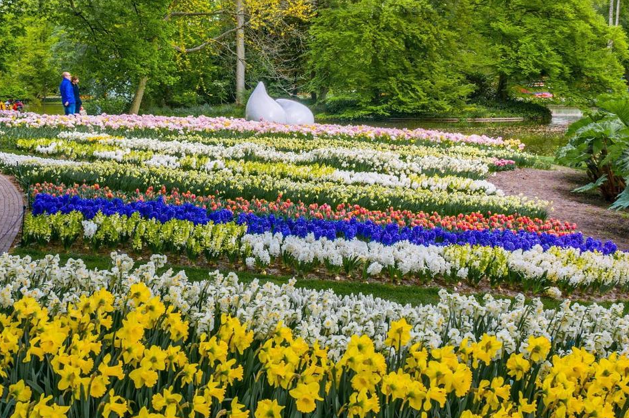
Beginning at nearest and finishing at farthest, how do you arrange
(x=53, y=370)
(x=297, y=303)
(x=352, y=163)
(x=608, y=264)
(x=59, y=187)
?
(x=53, y=370) → (x=297, y=303) → (x=608, y=264) → (x=59, y=187) → (x=352, y=163)

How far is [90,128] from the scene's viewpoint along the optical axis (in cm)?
1333

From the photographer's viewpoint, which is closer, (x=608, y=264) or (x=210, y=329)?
(x=210, y=329)

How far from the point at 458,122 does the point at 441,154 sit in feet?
39.9

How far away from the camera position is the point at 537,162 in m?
13.0

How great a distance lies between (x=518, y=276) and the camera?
16.9 feet

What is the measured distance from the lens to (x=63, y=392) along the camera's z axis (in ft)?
6.90

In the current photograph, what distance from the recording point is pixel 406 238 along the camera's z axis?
18.8 feet

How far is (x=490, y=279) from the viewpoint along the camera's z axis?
509 centimetres

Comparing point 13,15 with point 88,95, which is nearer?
point 13,15

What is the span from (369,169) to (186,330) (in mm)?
7856

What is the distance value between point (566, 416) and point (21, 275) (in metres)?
2.61

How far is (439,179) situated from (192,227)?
16.3 ft

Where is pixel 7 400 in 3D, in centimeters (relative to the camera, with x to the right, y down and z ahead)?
(-104, 65, 204)

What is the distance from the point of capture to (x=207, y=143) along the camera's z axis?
1214 centimetres

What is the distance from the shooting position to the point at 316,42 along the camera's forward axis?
23841 millimetres

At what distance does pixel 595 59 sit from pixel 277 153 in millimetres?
21051

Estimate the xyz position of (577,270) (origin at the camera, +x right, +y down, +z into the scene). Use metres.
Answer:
(2.25, 0.52, 5.10)

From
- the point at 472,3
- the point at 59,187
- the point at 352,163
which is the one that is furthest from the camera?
the point at 472,3

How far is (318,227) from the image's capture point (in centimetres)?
553

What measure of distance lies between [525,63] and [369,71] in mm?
7262

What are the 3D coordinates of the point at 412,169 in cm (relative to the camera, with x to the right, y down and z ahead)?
(167, -68, 1001)
